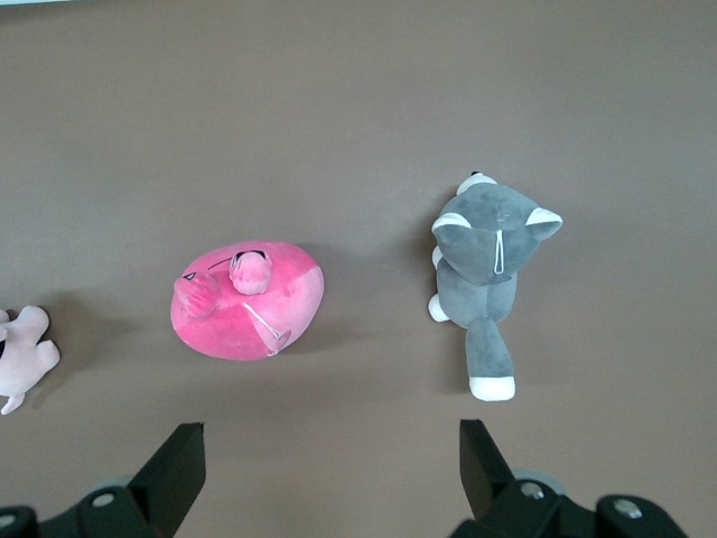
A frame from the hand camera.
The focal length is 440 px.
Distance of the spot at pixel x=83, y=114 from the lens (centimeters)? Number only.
61.9
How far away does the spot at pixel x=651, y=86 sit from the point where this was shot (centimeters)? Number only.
60.2
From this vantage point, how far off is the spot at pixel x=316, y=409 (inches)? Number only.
24.6
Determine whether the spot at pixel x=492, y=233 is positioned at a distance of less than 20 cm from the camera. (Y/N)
N
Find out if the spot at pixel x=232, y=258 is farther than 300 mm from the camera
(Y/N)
Y
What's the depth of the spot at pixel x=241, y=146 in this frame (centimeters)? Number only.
61.6
